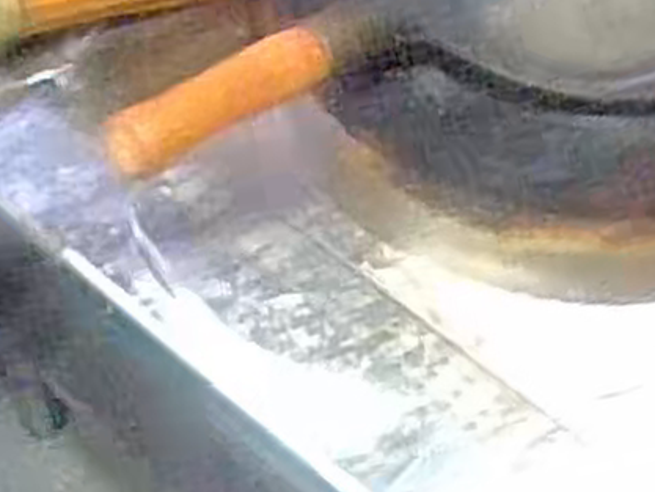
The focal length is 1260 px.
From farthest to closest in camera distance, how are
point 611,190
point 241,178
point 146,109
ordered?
point 241,178
point 611,190
point 146,109

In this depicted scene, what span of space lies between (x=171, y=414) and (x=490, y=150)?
767 millimetres

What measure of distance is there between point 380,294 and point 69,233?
7.96 inches

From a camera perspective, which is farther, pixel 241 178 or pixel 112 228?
pixel 241 178

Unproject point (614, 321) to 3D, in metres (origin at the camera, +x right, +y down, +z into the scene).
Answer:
(0.178, 0.047, 0.802)

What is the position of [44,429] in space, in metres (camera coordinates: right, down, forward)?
(-0.331, 0.215, 1.456)

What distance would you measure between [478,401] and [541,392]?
3.8 centimetres

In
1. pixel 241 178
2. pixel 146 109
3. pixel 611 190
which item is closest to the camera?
pixel 146 109

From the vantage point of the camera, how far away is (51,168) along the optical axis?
0.81 m

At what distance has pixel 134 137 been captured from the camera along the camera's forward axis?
24.03 inches

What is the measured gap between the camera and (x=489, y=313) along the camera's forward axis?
810 mm

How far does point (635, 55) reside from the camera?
826mm

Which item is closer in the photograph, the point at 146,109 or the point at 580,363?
the point at 146,109

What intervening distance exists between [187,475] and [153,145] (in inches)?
34.78

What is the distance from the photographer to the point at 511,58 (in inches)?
32.68

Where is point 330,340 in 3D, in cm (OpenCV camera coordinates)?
(0.2, 5.5, 74.0)

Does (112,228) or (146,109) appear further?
(112,228)

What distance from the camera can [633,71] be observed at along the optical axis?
819 mm

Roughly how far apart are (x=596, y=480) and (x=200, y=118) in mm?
333

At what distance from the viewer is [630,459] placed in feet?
2.51

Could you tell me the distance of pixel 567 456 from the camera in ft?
2.52

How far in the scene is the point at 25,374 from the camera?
1453 millimetres
